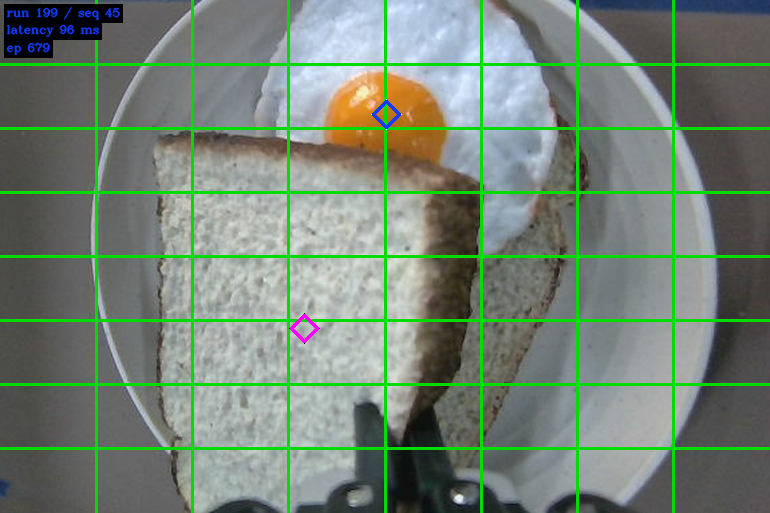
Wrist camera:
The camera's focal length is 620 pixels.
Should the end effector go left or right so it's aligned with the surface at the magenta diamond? Left
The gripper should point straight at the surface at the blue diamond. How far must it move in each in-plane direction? Left by 0 cm, then up by 8 cm
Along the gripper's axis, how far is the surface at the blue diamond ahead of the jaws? 2 cm
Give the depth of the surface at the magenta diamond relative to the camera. 17 cm
